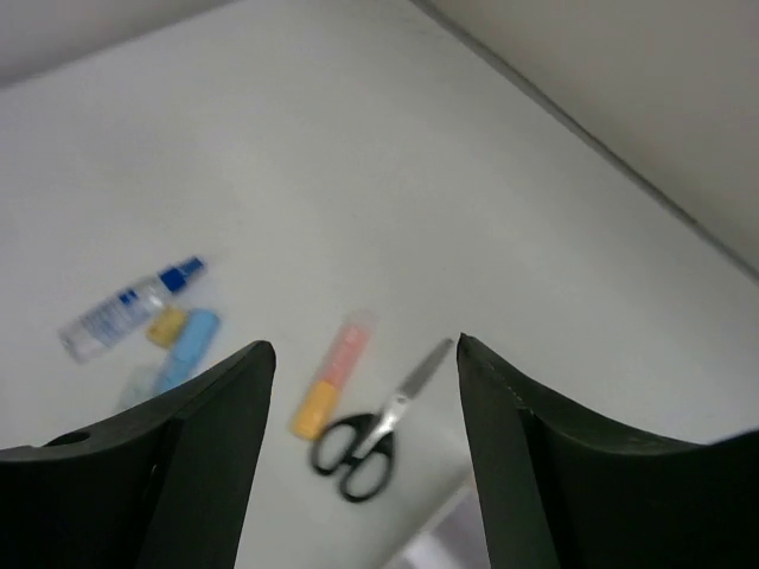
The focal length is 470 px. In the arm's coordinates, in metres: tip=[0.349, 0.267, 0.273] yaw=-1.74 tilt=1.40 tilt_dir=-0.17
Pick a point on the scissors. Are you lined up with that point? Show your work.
Scissors: pixel (372, 438)
Spot straight below the gripper: (367, 474)
Gap right in the picture ≈ 0.004 m
Gap up in the picture ≈ 0.026 m
Picture right, in the arm's axes = (cos(yaw), sin(yaw)) = (cos(-1.74), sin(-1.74)) = (-0.168, -0.986)
Picture up, in the arm's axes = (-sin(yaw), cos(yaw)) = (0.986, -0.168)
Move = gap right × picture right + gap up × picture up = 0.004 × (-0.168, -0.986) + 0.026 × (0.986, -0.168) = (0.025, -0.008) m
New position = tip + move = (0.349, 0.267) + (0.025, -0.008) = (0.374, 0.259) m
Distance to move = √(0.025² + (-0.008)²) = 0.026 m
Lined up (within 0.02 m)? 0.026 ≥ 0.02, so no
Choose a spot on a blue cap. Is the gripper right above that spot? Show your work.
Blue cap: pixel (178, 275)
Spot straight below the gripper: (367, 474)
Gap right in the picture ≈ -0.171 m
Gap up in the picture ≈ 0.163 m
Picture right, in the arm's axes = (cos(yaw), sin(yaw)) = (cos(-1.74), sin(-1.74)) = (-0.168, -0.986)
Picture up, in the arm's axes = (-sin(yaw), cos(yaw)) = (0.986, -0.168)
Move = gap right × picture right + gap up × picture up = -0.171 × (-0.168, -0.986) + 0.163 × (0.986, -0.168) = (0.189, 0.141) m
New position = tip + move = (0.349, 0.267) + (0.189, 0.141) = (0.538, 0.408) m
Distance to move = √(0.189² + 0.141²) = 0.236 m
Lined up (within 0.02 m)? 0.236 ≥ 0.02, so no
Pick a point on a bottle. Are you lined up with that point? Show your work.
Bottle: pixel (93, 332)
Spot straight below the gripper: (367, 474)
Gap right in the picture ≈ -0.230 m
Gap up in the picture ≈ 0.106 m
Picture right, in the arm's axes = (cos(yaw), sin(yaw)) = (cos(-1.74), sin(-1.74)) = (-0.168, -0.986)
Picture up, in the arm's axes = (-sin(yaw), cos(yaw)) = (0.986, -0.168)
Move = gap right × picture right + gap up × picture up = -0.230 × (-0.168, -0.986) + 0.106 × (0.986, -0.168) = (0.143, 0.209) m
New position = tip + move = (0.349, 0.267) + (0.143, 0.209) = (0.492, 0.476) m
Distance to move = √(0.143² + 0.209²) = 0.253 m
Lined up (within 0.02 m)? 0.253 ≥ 0.02, so no
